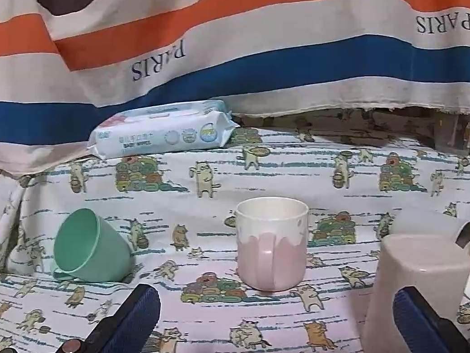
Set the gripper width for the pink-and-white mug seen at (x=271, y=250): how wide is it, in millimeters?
76mm
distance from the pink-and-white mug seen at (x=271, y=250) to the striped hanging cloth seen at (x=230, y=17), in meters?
0.349m
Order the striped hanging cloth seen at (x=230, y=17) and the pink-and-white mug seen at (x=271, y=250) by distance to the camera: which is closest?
The pink-and-white mug
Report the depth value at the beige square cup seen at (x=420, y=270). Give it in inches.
6.1in
